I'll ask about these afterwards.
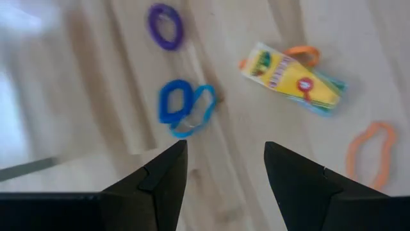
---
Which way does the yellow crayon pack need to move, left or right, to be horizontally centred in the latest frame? left
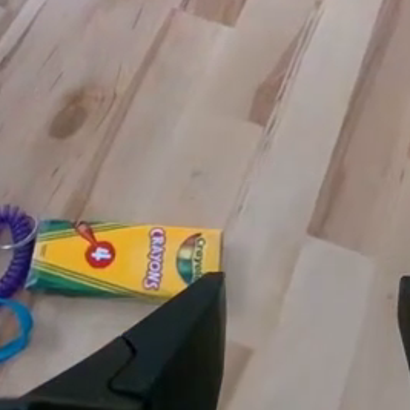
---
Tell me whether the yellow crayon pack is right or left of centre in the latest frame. left
